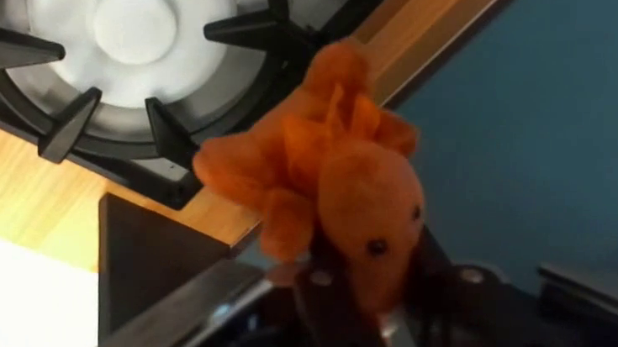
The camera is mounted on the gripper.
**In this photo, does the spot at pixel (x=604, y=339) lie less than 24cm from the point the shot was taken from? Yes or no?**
yes

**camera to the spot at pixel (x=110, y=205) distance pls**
29.8cm

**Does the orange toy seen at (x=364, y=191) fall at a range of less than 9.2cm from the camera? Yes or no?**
no

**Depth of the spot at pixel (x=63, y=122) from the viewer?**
23.5cm

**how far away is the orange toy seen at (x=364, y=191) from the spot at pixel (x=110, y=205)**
19.6cm

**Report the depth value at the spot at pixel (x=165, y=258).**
29.8cm

